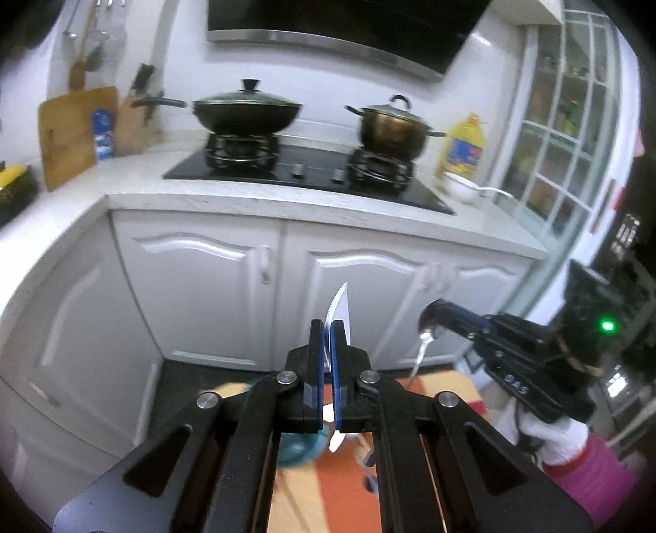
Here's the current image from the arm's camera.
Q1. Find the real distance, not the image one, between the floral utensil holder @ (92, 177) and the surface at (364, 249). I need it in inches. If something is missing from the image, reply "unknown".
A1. unknown

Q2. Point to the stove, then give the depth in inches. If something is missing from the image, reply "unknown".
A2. (312, 172), 24.7 inches

